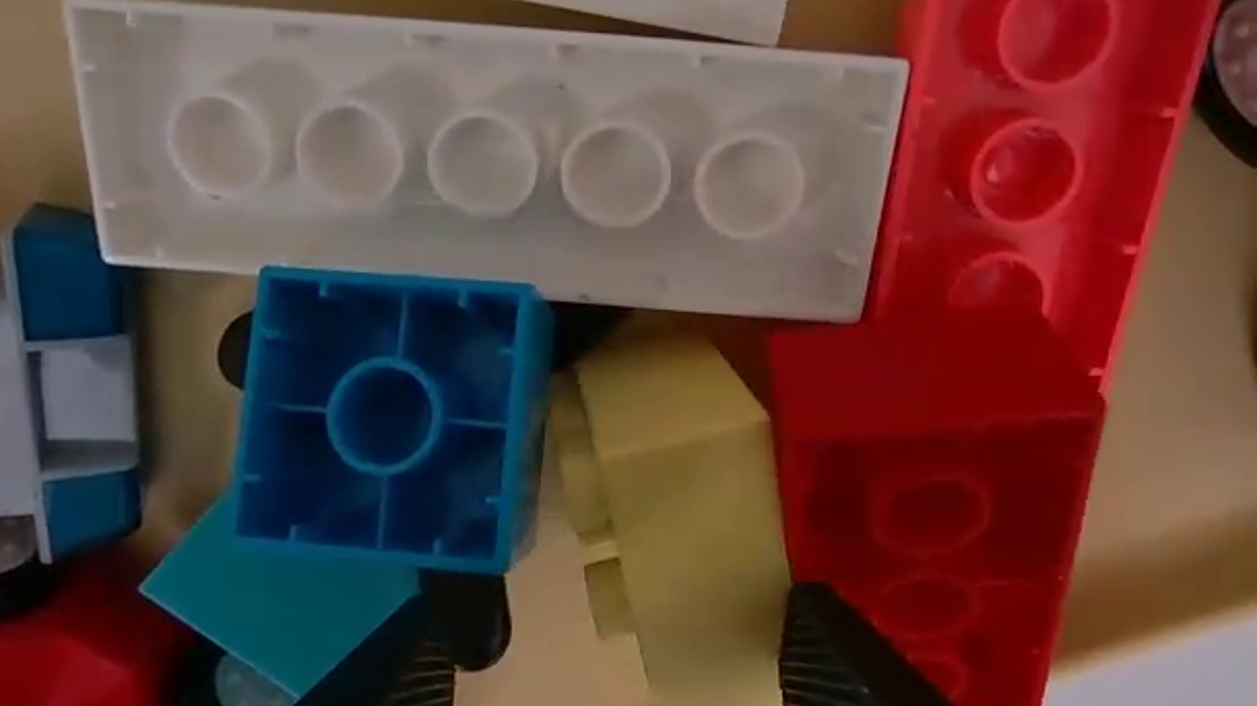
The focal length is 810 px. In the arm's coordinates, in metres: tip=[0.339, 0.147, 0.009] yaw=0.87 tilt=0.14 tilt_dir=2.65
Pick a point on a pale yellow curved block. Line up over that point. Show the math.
Pale yellow curved block: pixel (700, 543)
Going straight down, the gripper lands at: (618, 634)
Error right in the picture ≈ 0.010 m
Error up in the picture ≈ 0.013 m
Picture right, in the arm's axes = (cos(yaw), sin(yaw)) = (cos(0.87), sin(0.87)) = (0.645, 0.764)
Picture up, in the arm's axes = (-sin(yaw), cos(yaw)) = (-0.764, 0.645)
Move = error right × picture right + error up × picture up = 0.010 × (0.645, 0.764) + 0.013 × (-0.764, 0.645) = (-0.003, 0.016) m
Target = tip + move = (0.339, 0.147) + (-0.003, 0.016) = (0.336, 0.163) m
Length of the move = √((-0.003)² + 0.016²) = 0.016 m
Lined up before moving (within 0.02 m)? 0.016 < 0.02, so yes
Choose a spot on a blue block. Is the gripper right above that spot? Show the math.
Blue block: pixel (387, 420)
Going straight down, the gripper lands at: (618, 634)
Error right in the picture ≈ -0.026 m
Error up in the picture ≈ 0.025 m
Picture right, in the arm's axes = (cos(yaw), sin(yaw)) = (cos(0.87), sin(0.87)) = (0.645, 0.764)
Picture up, in the arm's axes = (-sin(yaw), cos(yaw)) = (-0.764, 0.645)
Move = error right × picture right + error up × picture up = -0.026 × (0.645, 0.764) + 0.025 × (-0.764, 0.645) = (-0.036, -0.004) m
Target = tip + move = (0.339, 0.147) + (-0.036, -0.004) = (0.303, 0.143) m
Length of the move = √((-0.036)² + (-0.004)²) = 0.036 m
Lined up (within 0.02 m)? 0.036 ≥ 0.02, so no
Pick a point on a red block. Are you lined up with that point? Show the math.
Red block: pixel (948, 523)
Going straight down, the gripper lands at: (618, 634)
Error right in the picture ≈ 0.037 m
Error up in the picture ≈ 0.015 m
Picture right, in the arm's axes = (cos(yaw), sin(yaw)) = (cos(0.87), sin(0.87)) = (0.645, 0.764)
Picture up, in the arm's axes = (-sin(yaw), cos(yaw)) = (-0.764, 0.645)
Move = error right × picture right + error up × picture up = 0.037 × (0.645, 0.764) + 0.015 × (-0.764, 0.645) = (0.012, 0.038) m
Target = tip + move = (0.339, 0.147) + (0.012, 0.038) = (0.351, 0.185) m
Length of the move = √(0.012² + 0.038²) = 0.040 m
Lined up (within 0.02 m)? 0.040 ≥ 0.02, so no
